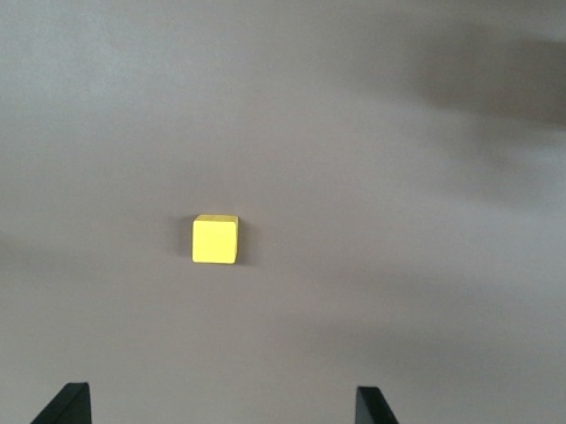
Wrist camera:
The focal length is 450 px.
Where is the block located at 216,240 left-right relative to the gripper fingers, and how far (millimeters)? Approximately 33 millimeters to the left.
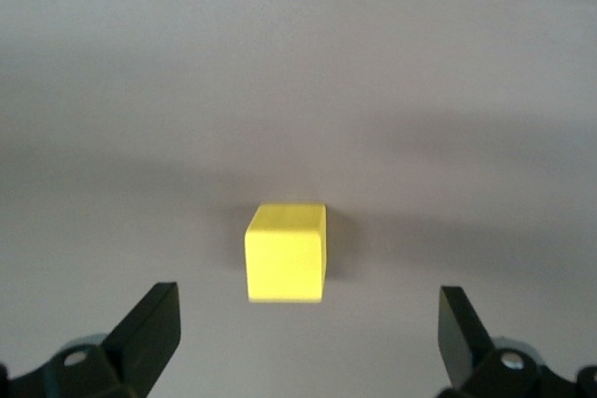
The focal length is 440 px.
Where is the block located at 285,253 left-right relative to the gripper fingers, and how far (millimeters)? Approximately 25 millimeters to the left.
